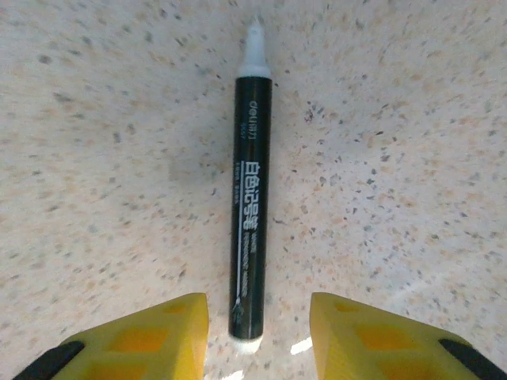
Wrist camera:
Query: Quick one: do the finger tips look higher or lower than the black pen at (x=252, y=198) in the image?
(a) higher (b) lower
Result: b
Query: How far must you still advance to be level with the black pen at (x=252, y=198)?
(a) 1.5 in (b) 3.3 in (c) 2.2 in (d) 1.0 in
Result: a
